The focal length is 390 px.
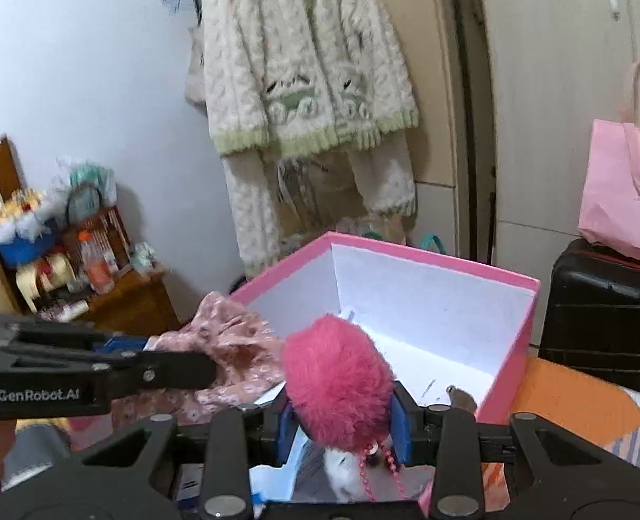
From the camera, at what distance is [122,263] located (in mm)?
1070

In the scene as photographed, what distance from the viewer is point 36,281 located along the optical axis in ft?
3.00

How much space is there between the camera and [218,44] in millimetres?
758

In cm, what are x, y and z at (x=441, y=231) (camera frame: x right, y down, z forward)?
(39.0, -9.8, 123.1)

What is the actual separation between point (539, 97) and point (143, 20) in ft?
4.13

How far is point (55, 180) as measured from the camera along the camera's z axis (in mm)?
1027

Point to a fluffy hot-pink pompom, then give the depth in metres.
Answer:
(336,376), 0.117 metres

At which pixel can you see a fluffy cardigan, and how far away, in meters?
[305, 54], 0.838 meters

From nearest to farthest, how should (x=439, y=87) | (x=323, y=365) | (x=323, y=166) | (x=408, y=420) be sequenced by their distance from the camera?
(x=408, y=420), (x=323, y=365), (x=439, y=87), (x=323, y=166)

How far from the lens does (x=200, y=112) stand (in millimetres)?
1368

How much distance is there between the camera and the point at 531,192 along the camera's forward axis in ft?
2.83

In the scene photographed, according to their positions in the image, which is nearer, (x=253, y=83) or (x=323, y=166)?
(x=253, y=83)

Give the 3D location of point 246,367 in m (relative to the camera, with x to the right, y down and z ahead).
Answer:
(-0.037, 0.052, 0.187)

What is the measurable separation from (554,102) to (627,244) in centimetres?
35.6

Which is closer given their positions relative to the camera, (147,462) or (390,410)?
(147,462)

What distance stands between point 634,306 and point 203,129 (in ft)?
4.75

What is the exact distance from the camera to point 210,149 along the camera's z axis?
1.44 m

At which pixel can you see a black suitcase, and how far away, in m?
(617, 318), 0.616 m

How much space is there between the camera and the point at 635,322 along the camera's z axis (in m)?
0.58

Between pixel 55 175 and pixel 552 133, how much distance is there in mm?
1425
